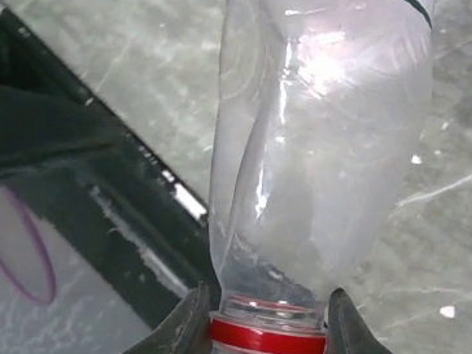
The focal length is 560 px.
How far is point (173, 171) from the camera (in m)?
0.44
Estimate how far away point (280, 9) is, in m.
0.13
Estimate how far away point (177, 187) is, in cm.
44.6
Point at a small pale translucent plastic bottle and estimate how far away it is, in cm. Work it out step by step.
Position in the image: (327, 30)
Edge pixels: (214, 151), (406, 166)
Size in the image = √((406 − 214)² + (166 − 151)²) = 193 px
Physical size ≈ 4.7 cm
Depth = focal length × physical size ÷ size in the image = 560 × 4.7 ÷ 193 = 13.6 cm
